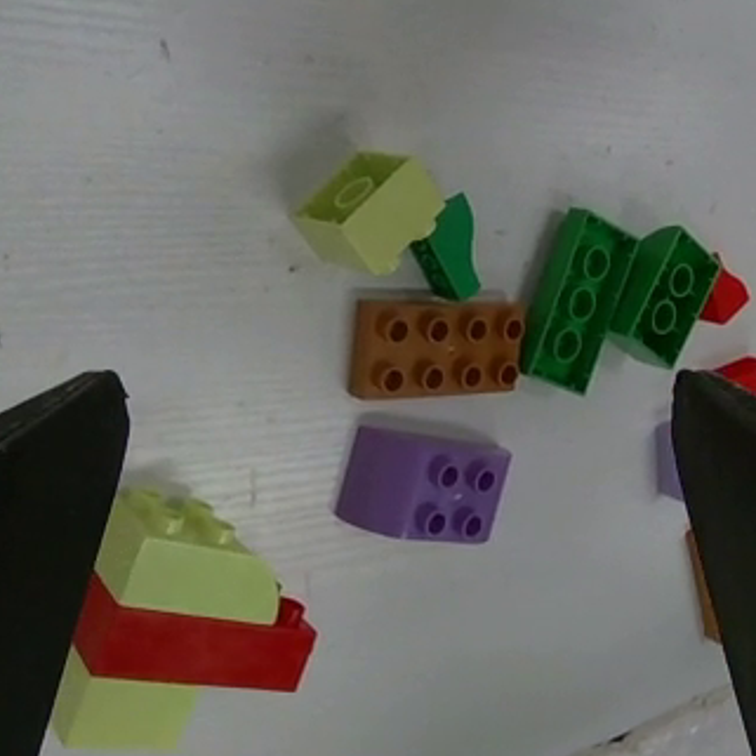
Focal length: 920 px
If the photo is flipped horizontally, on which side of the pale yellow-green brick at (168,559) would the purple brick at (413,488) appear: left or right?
left
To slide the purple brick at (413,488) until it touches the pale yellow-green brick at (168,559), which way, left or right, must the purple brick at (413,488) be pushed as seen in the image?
left
